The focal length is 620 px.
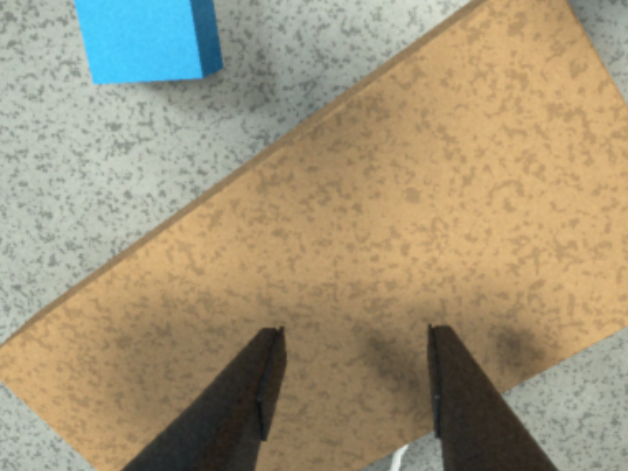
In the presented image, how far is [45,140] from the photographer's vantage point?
0.694ft

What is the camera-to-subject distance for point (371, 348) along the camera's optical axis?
0.614 feet

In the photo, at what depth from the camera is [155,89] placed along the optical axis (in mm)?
199

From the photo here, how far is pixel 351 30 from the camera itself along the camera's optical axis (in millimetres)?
183

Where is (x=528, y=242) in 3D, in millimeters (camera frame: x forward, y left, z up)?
(167, -60, -2)

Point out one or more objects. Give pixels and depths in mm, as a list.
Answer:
- box [379,247]: 174 mm

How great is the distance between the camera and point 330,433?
20.1 cm

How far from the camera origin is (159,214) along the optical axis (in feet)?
0.709

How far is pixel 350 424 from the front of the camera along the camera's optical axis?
199 millimetres

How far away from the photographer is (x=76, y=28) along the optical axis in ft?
0.642
